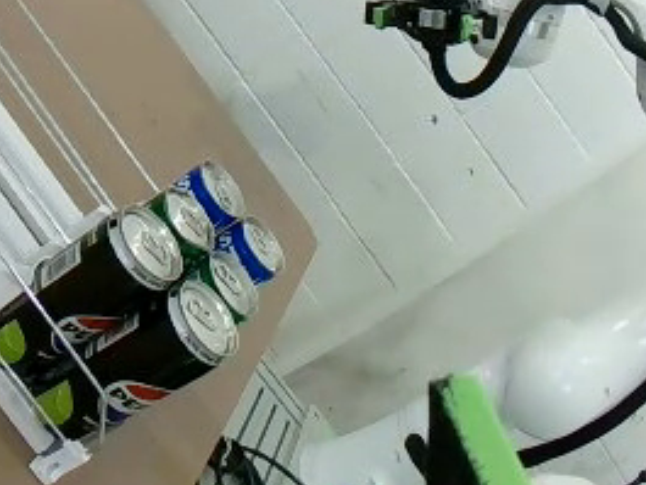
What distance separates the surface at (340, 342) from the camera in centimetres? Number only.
224
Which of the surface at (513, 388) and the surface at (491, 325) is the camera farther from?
surface at (491, 325)
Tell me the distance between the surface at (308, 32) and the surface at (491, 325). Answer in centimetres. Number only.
83
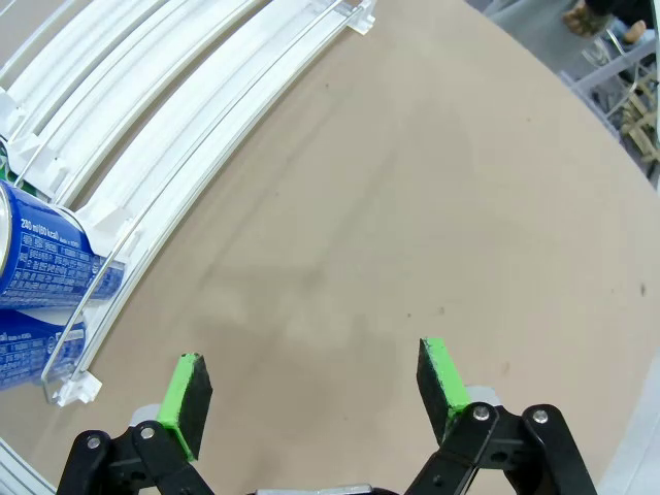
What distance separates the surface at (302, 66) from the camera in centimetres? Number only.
27
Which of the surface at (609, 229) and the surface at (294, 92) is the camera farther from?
surface at (609, 229)
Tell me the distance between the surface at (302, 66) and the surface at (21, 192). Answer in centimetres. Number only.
22
